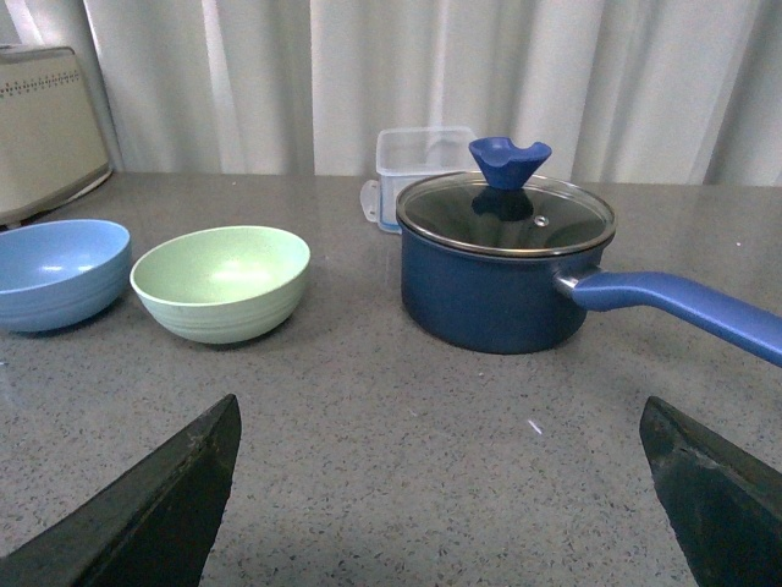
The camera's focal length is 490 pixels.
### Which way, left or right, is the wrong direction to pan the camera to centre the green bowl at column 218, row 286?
right

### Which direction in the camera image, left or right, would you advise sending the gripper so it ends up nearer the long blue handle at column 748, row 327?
right

